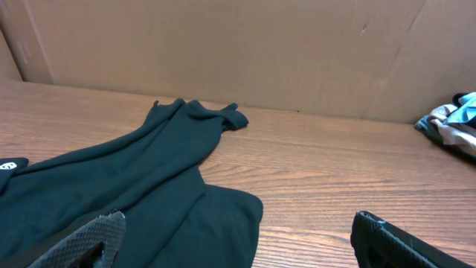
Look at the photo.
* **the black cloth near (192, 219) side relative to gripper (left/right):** left
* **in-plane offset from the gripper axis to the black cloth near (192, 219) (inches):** left: 2, down: 6
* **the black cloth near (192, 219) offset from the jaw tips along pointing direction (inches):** 6
